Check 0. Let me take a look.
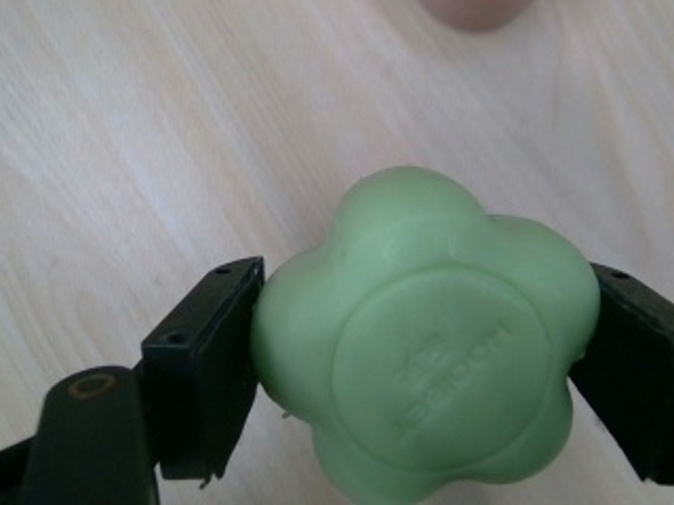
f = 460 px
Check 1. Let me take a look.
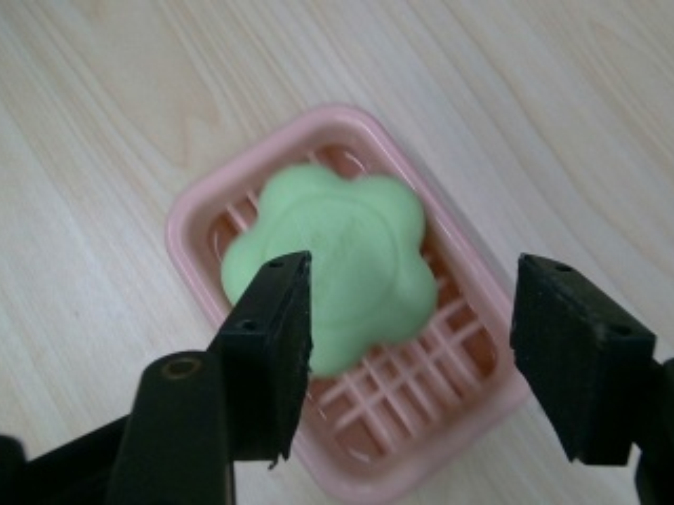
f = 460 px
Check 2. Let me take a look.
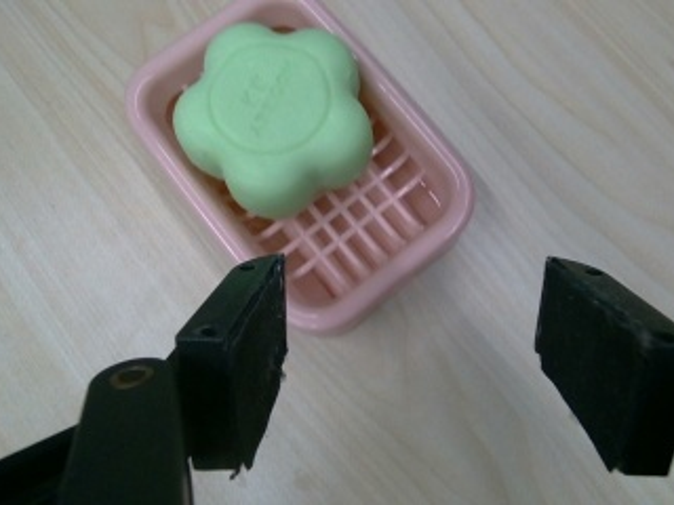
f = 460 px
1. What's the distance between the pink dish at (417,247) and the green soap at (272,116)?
~2.6 inches
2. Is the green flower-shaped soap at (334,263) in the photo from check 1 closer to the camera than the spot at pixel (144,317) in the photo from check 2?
Yes
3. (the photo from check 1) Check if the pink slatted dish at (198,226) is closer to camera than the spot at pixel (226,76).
Yes
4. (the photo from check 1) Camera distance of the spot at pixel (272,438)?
~2.9 inches
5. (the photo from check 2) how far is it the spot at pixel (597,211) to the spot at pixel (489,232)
~1.9 inches
